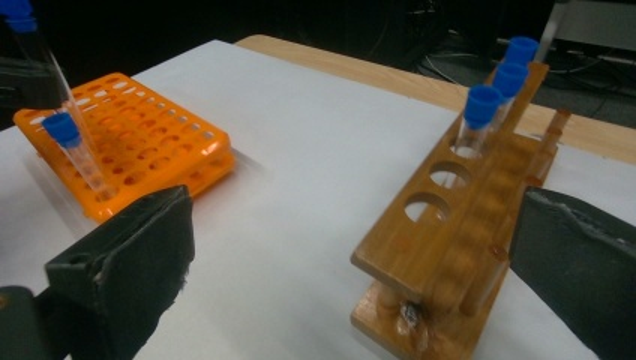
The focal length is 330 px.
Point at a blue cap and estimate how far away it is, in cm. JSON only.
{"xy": [485, 95], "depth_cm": 16.9}
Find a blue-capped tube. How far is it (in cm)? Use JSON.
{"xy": [59, 123], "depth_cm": 20.0}
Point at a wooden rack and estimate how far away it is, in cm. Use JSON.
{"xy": [431, 251], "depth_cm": 14.8}
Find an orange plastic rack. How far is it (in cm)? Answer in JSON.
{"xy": [159, 147], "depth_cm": 28.7}
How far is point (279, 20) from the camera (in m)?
1.53
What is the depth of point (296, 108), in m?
0.41
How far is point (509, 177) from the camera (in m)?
0.27
